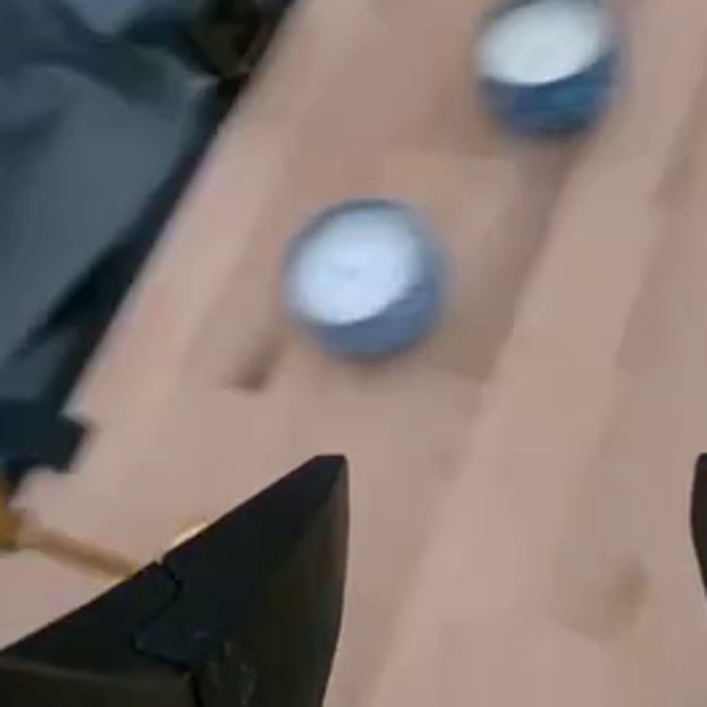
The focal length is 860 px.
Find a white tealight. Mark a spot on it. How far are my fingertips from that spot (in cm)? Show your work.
Where the fingertips would meet: at (516, 485), depth ~ 10.9 cm
White tealight: at (544, 41), depth ~ 37.0 cm
Ahead = object depth - fingertip depth = 37.0 - 10.9 = 26.1 cm
Right of the fingertips ~ 3.8 cm
Down from the fingertips ~ -14.8 cm
Distance = sqrt(ahead**2 + right**2 + down**2) = sqrt(26.1**2 + 3.8**2 + (-14.8)**2) = 30.2 cm
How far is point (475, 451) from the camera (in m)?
0.331
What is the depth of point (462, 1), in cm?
43.9
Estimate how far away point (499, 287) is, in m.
0.360
